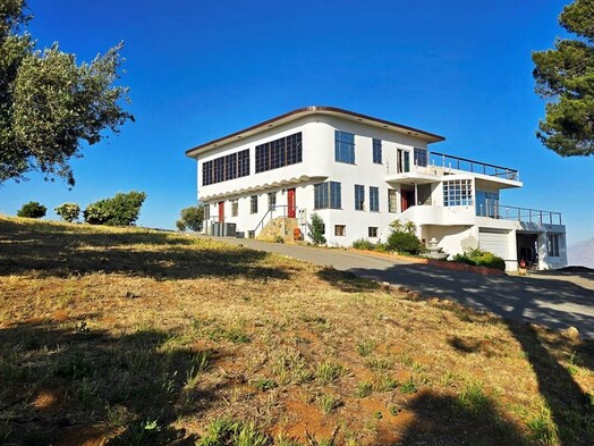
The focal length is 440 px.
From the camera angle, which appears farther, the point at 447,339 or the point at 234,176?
the point at 234,176

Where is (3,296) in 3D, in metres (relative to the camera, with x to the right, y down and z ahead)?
(-4.20, 1.05, 6.47)

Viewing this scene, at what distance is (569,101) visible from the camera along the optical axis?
16.9m

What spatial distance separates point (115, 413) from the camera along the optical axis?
132 inches

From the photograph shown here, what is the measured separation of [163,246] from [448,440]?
40.9ft

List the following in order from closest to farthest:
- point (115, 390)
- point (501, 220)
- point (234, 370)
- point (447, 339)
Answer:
point (115, 390), point (234, 370), point (447, 339), point (501, 220)

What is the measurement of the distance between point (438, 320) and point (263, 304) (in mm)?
3089

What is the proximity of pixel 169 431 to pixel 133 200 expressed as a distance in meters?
30.9

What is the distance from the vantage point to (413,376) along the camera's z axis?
4.84 meters

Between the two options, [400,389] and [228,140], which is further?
[228,140]

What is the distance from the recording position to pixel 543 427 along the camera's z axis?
3996 mm

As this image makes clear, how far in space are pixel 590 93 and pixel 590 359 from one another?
14327 mm

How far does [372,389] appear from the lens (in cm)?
437

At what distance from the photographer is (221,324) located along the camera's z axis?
589 cm

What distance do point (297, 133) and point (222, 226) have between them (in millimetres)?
8258

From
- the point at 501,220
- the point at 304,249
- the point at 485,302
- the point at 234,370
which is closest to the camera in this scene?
the point at 234,370

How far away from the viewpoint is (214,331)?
18.0ft

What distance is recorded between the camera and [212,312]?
649 cm

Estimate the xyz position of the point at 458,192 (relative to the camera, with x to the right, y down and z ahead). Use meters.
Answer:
(11.14, -2.12, 29.77)

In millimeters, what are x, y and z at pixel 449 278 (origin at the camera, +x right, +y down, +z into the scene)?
(5378, 1953, 15259)

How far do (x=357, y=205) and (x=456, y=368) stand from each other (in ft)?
77.4

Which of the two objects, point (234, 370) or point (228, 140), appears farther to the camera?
point (228, 140)

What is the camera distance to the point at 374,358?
17.2ft
